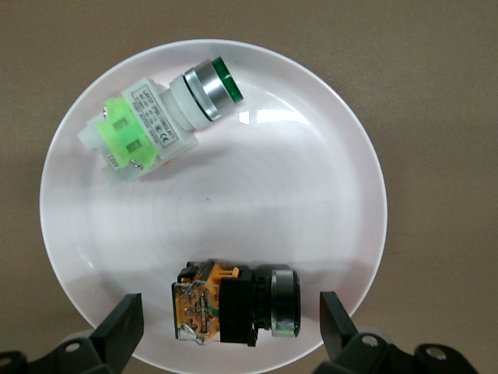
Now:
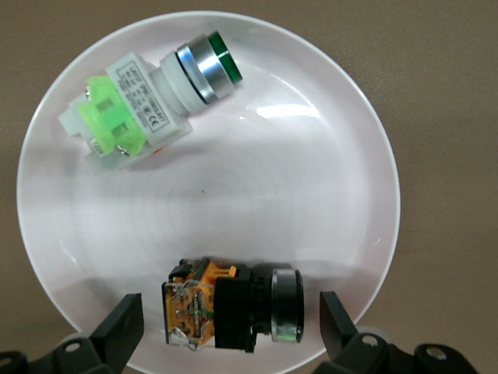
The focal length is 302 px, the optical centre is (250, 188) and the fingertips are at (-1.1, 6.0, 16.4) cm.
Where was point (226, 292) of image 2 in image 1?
[230, 291]
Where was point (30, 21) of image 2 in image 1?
[51, 47]
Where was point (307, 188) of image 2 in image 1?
[303, 196]
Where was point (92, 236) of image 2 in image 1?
[107, 241]
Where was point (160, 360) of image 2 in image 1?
[170, 354]
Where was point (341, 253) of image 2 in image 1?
[336, 254]
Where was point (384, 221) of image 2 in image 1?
[374, 225]
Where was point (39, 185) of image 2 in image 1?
[58, 195]
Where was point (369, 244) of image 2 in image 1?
[361, 245]
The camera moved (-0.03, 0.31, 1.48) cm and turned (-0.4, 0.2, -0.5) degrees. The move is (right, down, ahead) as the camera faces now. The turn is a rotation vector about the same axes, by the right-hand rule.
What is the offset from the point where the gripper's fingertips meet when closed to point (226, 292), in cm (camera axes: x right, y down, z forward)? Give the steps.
Match in image 1: (230, 291)
Lens distortion: small
Corrected for the turn = (230, 291) rotated by (0.4, -0.2, 0.5) degrees = (228, 288)
Parallax in y = 288 - 292 = -4 px, too small to triangulate
Depth by eye: about 14.3 cm
Right of the camera = (x - centre x) * depth / focal length = (226 - 250) * 14.3 / 302 = -1.1 cm
Down from the camera = (y - centre y) * depth / focal length = (292 - 188) * 14.3 / 302 = 4.9 cm
From the fingertips = (right, down, depth) - fingertips = (-1.1, 4.9, 14.3) - (-1.1, 6.0, 16.4) = (0.0, -1.1, -2.1) cm
Between the fingers? maybe
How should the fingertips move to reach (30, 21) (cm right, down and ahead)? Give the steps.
Match in image 1: (51, 47)
Lens distortion: small
Corrected for the turn = (51, 47) rotated by (0.4, -0.2, 0.5) degrees = (50, 42)
Parallax in y = 42 - 21 = 21 px
Pixels from centre = 42 - 188 = -146 px
Depth = (focal length * move down - pixels from centre * move ahead) / parallax = (302 * 0.31 - (-146) * 1.48) / 21 = (93.62 - (-216.08)) / 21 = 309.7 / 21 = 14.7 cm
Right of the camera: about -10.8 cm
Down from the camera: about -8.2 cm
From the fingertips = (right, down, depth) - fingertips = (-10.8, -8.2, 14.7) - (-1.1, 6.0, 16.4) = (-9.7, -14.2, -1.7) cm
Between the fingers? no
